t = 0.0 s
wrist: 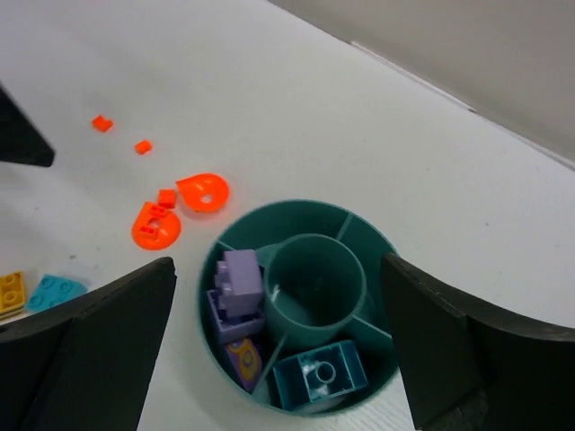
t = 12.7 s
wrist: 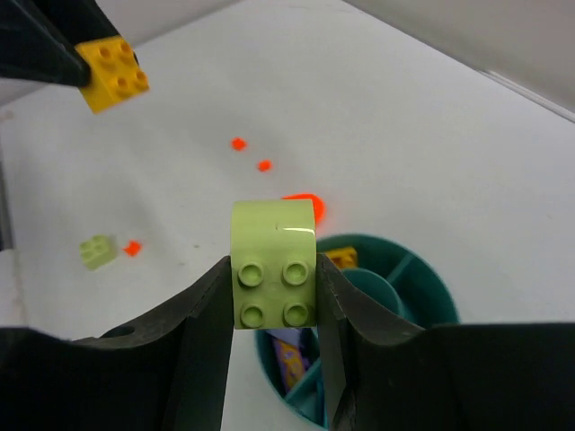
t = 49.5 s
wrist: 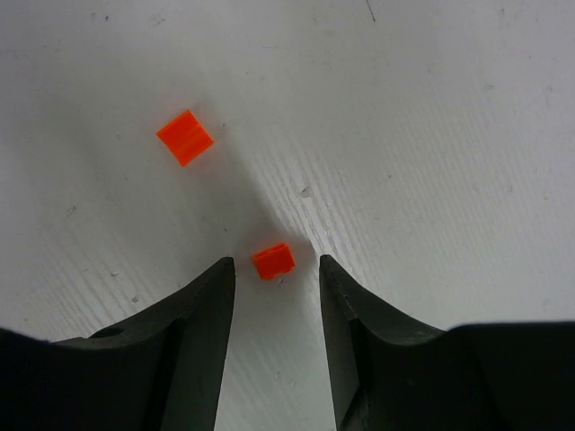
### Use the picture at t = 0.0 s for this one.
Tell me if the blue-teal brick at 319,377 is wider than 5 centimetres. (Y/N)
N.

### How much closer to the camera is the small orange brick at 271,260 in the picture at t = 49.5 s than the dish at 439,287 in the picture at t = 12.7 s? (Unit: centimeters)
11.3 centimetres.

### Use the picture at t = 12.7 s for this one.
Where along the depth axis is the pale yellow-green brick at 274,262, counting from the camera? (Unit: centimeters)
13.1 centimetres.

